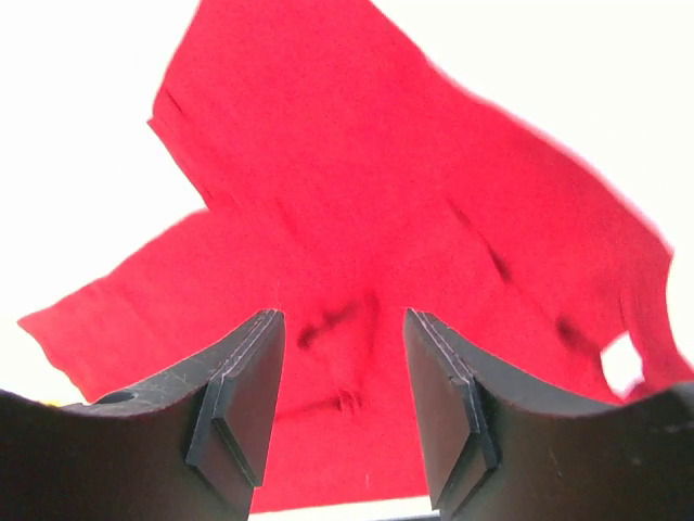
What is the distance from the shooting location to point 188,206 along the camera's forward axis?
14.65 inches

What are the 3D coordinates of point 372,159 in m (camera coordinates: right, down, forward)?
(0.019, -0.070, 0.298)

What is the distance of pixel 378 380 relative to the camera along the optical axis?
1.246ft

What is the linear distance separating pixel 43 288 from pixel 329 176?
0.398m

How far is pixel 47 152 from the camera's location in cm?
40.3

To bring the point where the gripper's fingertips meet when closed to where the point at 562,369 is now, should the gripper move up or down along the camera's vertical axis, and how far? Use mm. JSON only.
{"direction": "down", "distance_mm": 64}

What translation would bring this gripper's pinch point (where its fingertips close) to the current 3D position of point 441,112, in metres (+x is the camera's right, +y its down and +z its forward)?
(0.065, -0.112, 0.122)

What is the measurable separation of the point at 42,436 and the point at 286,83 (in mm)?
294

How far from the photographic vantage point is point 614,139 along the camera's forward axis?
246 millimetres

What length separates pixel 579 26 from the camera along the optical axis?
230mm

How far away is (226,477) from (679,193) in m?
0.284

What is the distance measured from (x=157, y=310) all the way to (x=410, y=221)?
0.287 m

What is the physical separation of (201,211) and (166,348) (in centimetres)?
18.2

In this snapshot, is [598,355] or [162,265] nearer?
[598,355]

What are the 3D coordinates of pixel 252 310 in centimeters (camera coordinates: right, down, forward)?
(-8.6, 4.8, 39.7)

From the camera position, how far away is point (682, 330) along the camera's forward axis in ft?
0.909

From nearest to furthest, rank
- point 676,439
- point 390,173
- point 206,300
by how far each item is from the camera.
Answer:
point 676,439
point 390,173
point 206,300

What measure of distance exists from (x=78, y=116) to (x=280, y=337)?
0.345 metres

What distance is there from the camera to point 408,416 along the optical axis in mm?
386

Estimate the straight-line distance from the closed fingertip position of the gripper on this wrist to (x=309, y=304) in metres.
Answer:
0.223

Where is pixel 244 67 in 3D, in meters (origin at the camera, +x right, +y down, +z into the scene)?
(-0.071, -0.136, 0.302)

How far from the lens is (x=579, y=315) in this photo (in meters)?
0.296

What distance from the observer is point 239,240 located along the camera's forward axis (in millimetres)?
367

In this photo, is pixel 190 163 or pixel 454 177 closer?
pixel 454 177

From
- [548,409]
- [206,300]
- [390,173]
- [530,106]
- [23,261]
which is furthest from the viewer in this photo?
[23,261]

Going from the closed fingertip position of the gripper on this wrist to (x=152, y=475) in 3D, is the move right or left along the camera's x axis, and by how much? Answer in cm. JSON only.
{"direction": "left", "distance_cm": 2.2}

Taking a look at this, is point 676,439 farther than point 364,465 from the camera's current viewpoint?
No
